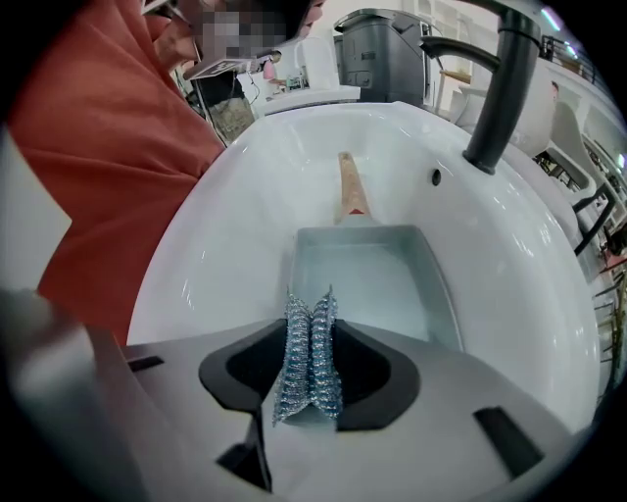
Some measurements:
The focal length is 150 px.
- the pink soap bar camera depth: No pink soap bar in this image.
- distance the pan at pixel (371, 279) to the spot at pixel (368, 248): 4.6cm.
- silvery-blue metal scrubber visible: YES.
